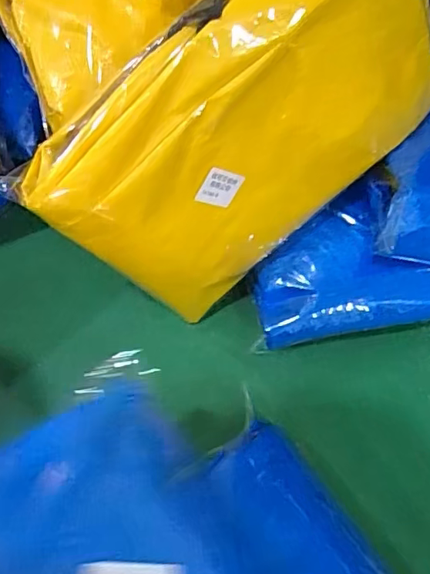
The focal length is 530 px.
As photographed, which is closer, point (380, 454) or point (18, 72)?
point (380, 454)

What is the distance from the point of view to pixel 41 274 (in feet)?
1.910

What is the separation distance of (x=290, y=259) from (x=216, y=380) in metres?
0.139

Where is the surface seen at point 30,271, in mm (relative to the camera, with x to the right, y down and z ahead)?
(-207, -17, 582)

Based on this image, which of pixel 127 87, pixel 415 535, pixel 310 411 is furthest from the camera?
pixel 310 411

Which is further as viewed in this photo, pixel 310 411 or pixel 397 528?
pixel 310 411

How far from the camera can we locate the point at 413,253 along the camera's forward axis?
497 millimetres

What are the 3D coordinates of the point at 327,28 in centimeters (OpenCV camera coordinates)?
(7.8, -17.8, 35.7)

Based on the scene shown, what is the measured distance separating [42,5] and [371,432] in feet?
1.571

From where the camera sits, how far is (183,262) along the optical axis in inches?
17.62

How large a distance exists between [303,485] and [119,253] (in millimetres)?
236

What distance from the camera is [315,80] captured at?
0.391 metres

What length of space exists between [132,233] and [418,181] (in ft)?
0.845

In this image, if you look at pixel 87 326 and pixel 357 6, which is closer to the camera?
pixel 357 6

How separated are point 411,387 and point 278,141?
0.278 meters

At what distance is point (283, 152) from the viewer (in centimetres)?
42.9

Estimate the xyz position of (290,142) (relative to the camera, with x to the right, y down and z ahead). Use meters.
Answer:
(0.061, -0.117, 0.424)

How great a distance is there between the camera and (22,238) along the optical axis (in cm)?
60.0

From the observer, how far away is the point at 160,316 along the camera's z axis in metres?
0.553

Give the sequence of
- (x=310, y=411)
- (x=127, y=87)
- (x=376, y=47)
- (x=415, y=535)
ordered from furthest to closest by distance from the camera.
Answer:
(x=310, y=411) > (x=415, y=535) > (x=376, y=47) > (x=127, y=87)

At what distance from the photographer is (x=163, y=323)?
0.550 m

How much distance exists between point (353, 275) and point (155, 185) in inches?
9.20

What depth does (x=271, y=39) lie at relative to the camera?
345 mm
